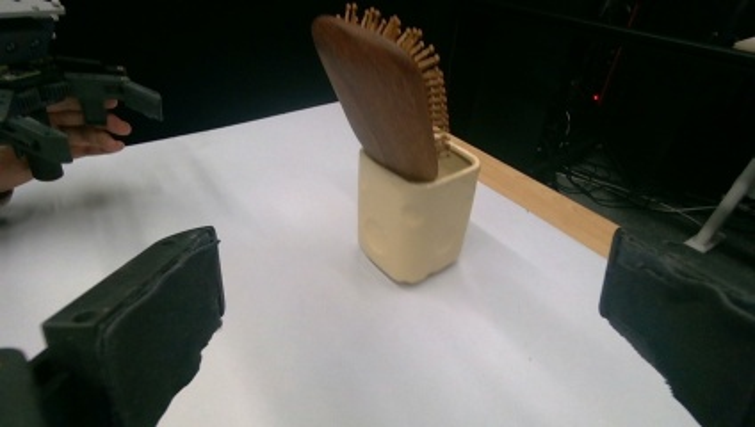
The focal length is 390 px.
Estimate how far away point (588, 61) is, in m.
1.707
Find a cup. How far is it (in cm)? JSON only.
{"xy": [414, 216], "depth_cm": 30.0}
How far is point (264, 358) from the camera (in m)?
0.288
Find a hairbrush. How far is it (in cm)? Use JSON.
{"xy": [378, 95], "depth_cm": 22.2}
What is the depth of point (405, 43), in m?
0.220
